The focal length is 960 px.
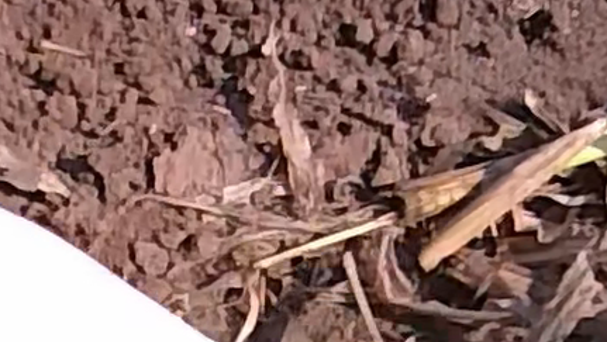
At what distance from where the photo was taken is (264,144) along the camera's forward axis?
0.882 m

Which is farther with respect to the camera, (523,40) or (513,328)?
(523,40)

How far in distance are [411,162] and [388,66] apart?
0.165 metres

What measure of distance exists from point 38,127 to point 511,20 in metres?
0.528

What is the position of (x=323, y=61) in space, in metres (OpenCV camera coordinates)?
(0.021, -0.117, 1.031)

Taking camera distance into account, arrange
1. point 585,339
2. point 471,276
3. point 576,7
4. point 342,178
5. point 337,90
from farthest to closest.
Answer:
point 576,7 > point 337,90 > point 342,178 > point 471,276 > point 585,339

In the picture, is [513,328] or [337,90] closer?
[513,328]

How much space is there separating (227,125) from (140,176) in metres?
0.105

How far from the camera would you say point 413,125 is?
0.919m

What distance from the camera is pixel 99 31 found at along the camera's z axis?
1085 mm

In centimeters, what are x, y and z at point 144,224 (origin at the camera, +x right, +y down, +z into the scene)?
(-13.9, 4.7, 83.5)

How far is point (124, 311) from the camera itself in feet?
1.355

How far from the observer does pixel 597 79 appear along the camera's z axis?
0.998 m

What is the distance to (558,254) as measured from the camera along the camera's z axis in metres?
0.822

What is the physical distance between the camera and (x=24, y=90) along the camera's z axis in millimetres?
995

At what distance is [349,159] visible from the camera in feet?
2.937

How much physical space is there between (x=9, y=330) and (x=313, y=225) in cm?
49.2

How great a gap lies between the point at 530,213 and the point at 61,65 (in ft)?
1.680

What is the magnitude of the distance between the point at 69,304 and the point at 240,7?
2.453 feet

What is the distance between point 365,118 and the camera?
92.7cm

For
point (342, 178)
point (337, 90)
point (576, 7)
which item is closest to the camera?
point (342, 178)

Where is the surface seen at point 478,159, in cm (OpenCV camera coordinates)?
(15.5, -1.0, 87.6)

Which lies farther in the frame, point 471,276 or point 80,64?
point 80,64
